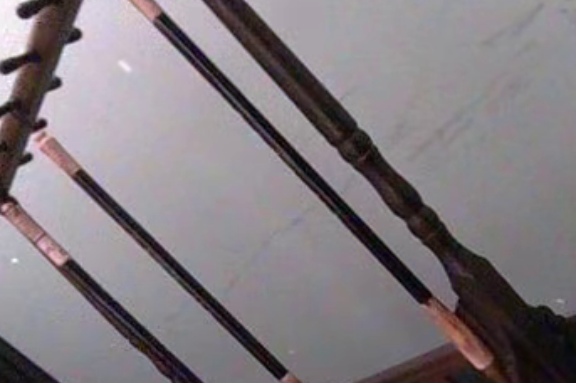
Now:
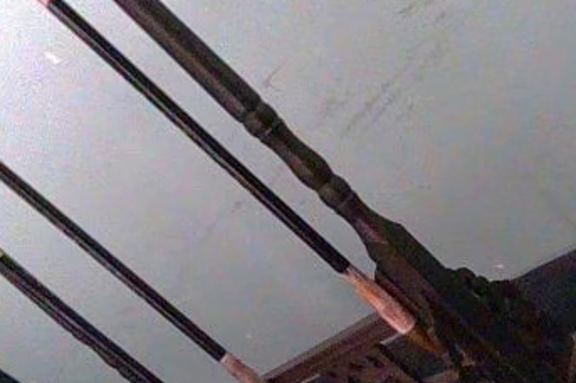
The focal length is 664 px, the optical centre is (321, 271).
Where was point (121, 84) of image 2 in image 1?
[192, 96]
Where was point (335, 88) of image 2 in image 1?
[408, 113]
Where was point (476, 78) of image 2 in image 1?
[555, 112]
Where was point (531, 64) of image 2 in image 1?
out of view
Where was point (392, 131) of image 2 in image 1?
[462, 159]
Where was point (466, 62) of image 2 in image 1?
[546, 96]
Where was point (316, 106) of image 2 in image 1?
[387, 130]
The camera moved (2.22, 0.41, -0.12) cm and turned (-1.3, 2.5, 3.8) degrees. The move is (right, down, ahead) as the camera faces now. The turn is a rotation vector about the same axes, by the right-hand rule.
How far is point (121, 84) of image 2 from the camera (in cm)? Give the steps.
Match in image 1: (192, 96)
Lens distortion: small
Corrected for the turn = (192, 96) rotated by (1.3, -2.5, -3.8) degrees = (149, 88)
Disparity in x = 149 - 121 = 28 px
Pixels from centre = 149 - 321 = -172 px
Depth = (focal length × move right - pixels from centre × move ahead) / disparity = (664 × 2.22 - (-172) × (-0.12)) / 28 = (1474.08 - 20.64) / 28 = 1453.44 / 28 = 51.9 cm
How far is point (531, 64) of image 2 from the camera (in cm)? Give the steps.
Match in image 1: out of view, so can't triangulate
Estimated depth ≈ 36.8 cm
